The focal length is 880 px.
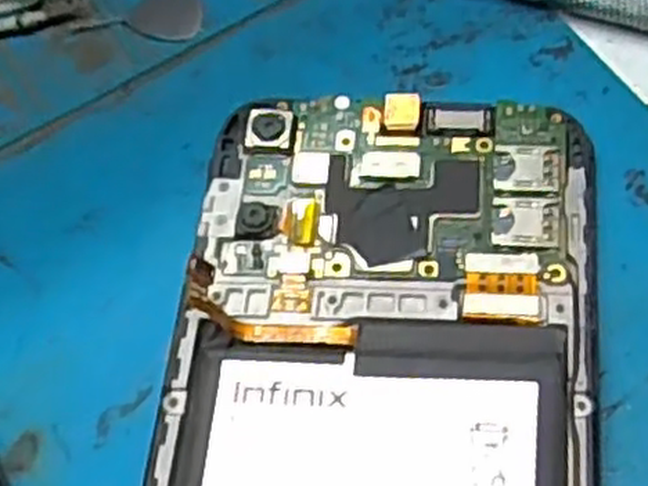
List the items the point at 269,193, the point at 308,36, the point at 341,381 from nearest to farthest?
1. the point at 341,381
2. the point at 269,193
3. the point at 308,36

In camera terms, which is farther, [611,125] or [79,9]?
[79,9]

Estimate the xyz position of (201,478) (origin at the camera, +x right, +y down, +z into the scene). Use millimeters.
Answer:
(-19, 37, 142)

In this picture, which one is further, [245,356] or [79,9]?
[79,9]

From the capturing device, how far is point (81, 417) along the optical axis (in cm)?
16.0

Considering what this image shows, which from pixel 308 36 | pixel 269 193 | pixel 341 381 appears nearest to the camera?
pixel 341 381

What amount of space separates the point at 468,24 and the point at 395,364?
80mm

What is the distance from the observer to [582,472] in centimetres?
13.2

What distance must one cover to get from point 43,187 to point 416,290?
3.11 inches

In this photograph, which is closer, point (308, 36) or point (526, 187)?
point (526, 187)

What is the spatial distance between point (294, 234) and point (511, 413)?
2.01 inches

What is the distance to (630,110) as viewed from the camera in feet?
0.56

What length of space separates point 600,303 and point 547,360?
0.02 metres

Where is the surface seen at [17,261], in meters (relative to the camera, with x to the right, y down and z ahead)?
(-0.057, 0.004, 0.178)

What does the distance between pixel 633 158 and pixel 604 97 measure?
0.02 metres

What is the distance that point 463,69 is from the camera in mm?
180

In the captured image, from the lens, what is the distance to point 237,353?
15.1 centimetres

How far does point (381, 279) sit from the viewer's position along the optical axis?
0.509ft

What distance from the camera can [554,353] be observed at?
0.465ft

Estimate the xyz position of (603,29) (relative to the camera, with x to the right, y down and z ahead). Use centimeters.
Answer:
(5.9, -4.5, 18.0)

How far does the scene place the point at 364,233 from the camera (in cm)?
15.8

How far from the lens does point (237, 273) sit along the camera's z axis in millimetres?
160

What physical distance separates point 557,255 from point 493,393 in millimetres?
29
